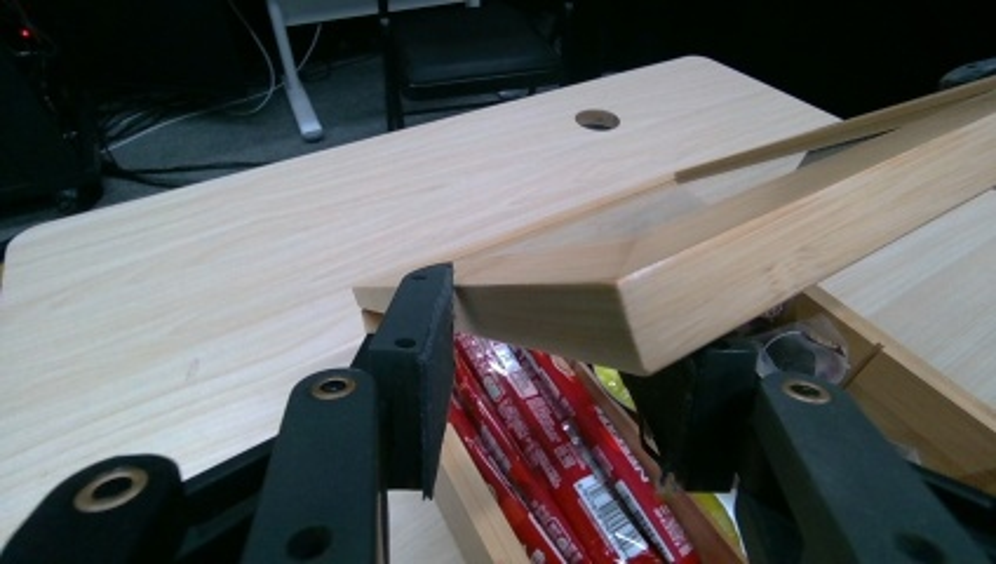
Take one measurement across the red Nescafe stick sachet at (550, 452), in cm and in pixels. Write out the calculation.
Physical size ≈ 1.9 cm
Edge pixels: (533, 465), (570, 439)
Apparent size = √((570 − 533)² + (465 − 439)²) = 45 px
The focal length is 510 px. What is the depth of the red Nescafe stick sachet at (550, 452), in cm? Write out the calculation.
Distance from the camera = focal length × physical size / apparent size = 510 × 1.9 / 45 = 21.5 cm
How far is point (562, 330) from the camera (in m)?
0.09
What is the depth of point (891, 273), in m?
0.40
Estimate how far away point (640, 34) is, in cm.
161.6
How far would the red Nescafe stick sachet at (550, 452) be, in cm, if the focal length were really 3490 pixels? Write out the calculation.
Distance from the camera = focal length × physical size / apparent size = 3490 × 1.9 / 45 = 147.4 cm
